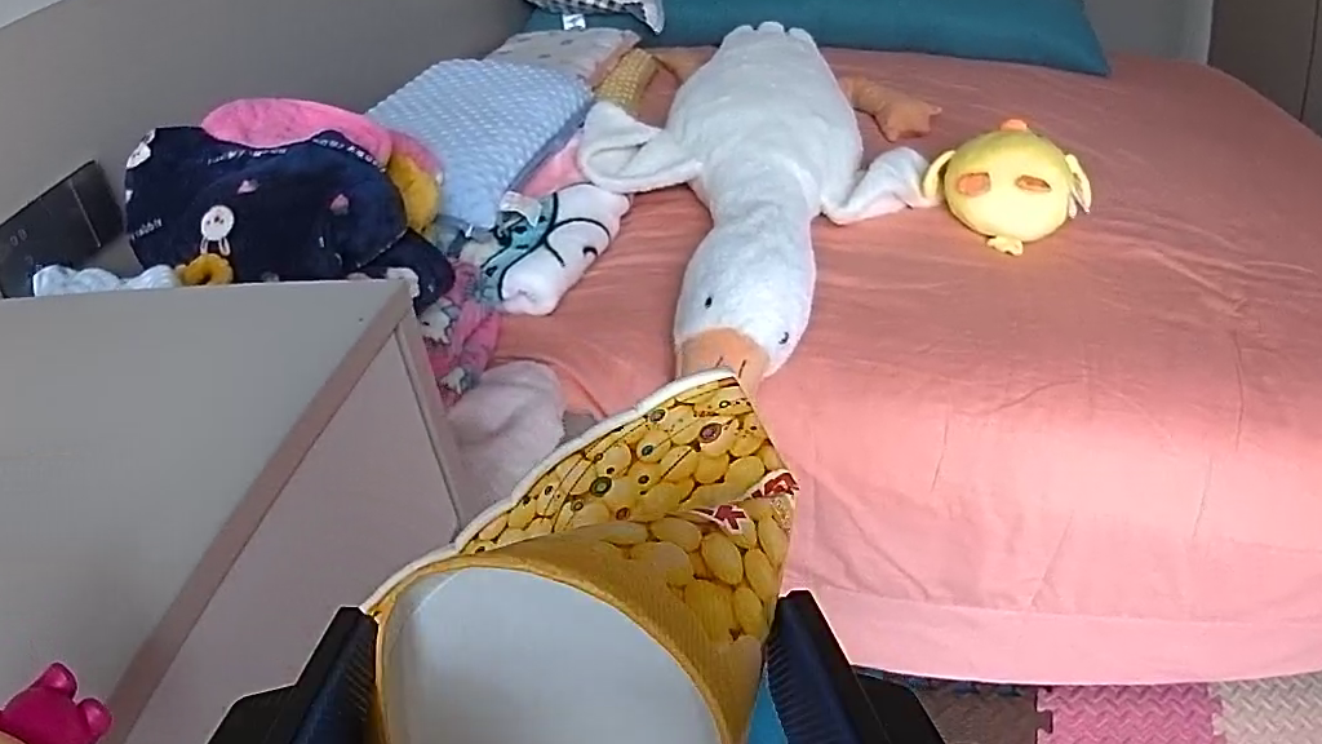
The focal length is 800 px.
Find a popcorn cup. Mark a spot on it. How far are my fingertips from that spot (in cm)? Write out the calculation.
Where the fingertips would meet: pixel (579, 636), depth ≈ 12.9 cm
Popcorn cup: pixel (569, 665), depth ≈ 9.7 cm
Forward = object depth - fingertip depth = 9.7 - 12.9 = -3.2 cm
Right of the fingertips ≈ -0.1 cm
Down from the fingertips ≈ -0.5 cm
Distance = √(forward² + right² + down²) = √((-3.2)² + (-0.1)² + (-0.5)²) = 3.2 cm
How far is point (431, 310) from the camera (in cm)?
71.7
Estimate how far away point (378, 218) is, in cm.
64.6
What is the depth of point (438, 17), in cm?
138.0
